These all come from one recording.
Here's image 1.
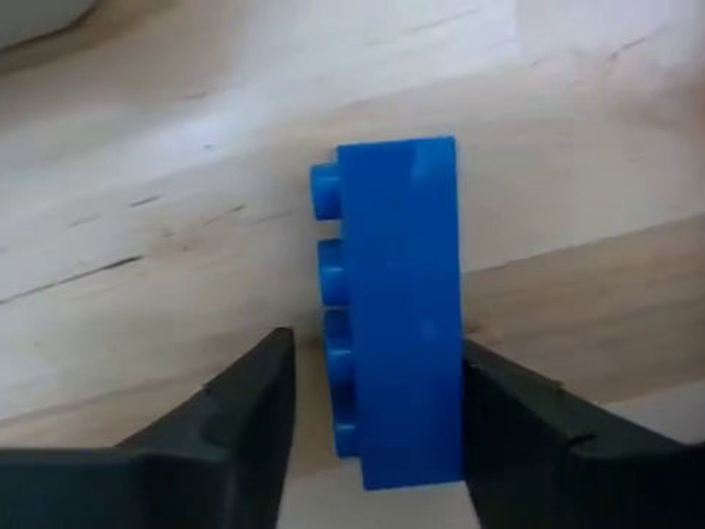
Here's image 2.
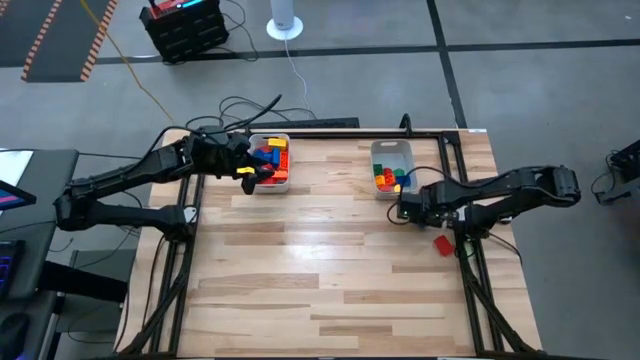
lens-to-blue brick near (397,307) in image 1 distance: 3.3 in
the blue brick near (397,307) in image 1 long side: 2.5 in
